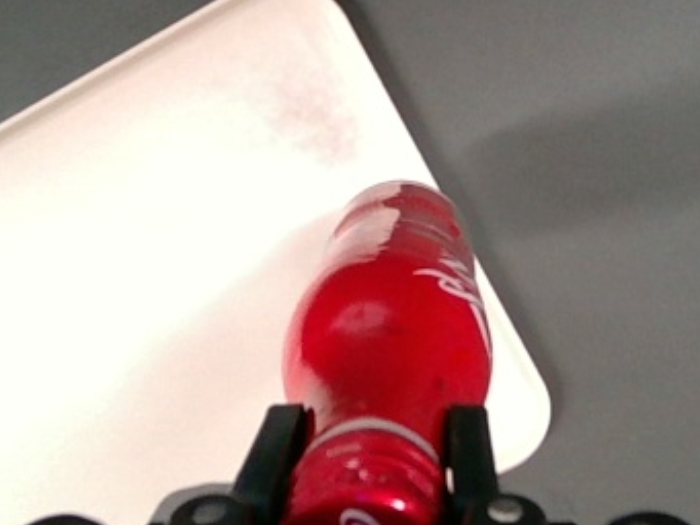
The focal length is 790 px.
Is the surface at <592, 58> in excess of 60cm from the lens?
nope
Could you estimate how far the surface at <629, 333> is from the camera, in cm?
38.7cm
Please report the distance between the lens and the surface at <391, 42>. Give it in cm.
35.5cm
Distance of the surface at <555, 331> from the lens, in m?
0.391m
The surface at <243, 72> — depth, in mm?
365mm
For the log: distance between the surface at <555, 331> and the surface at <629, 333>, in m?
0.037m
